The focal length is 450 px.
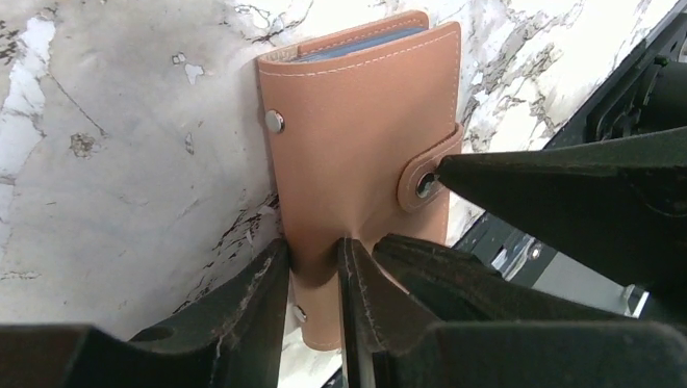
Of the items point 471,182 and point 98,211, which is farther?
point 471,182

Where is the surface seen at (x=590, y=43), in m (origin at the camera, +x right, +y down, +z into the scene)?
(0.156, -0.095, 0.284)

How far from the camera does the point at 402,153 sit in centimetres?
14.9

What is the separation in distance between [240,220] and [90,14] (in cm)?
6.7

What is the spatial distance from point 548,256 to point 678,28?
239 millimetres

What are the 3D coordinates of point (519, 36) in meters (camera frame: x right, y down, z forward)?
(0.086, -0.076, 0.219)

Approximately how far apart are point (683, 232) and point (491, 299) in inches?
2.23

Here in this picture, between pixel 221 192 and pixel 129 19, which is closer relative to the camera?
pixel 129 19

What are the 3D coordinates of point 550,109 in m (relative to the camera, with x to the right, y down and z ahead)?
(0.125, -0.051, 0.274)

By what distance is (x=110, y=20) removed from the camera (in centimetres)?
9.3

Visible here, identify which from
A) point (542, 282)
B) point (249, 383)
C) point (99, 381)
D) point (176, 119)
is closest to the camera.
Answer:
point (99, 381)

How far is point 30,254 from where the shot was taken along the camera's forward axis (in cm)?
9.8

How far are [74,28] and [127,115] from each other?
0.021 m

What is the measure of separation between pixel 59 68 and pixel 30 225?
3.4 centimetres

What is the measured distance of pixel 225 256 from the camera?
0.448ft

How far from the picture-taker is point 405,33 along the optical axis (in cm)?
15.1

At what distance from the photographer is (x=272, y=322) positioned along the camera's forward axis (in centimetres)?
12.0

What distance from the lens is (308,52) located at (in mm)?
130

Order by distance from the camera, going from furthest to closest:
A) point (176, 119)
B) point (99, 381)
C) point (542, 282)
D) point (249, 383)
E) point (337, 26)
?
point (542, 282), point (337, 26), point (176, 119), point (249, 383), point (99, 381)

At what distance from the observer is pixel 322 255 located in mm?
145

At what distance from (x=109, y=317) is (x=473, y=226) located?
7.59 inches

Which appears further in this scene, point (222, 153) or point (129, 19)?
point (222, 153)

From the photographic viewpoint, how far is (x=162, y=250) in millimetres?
121
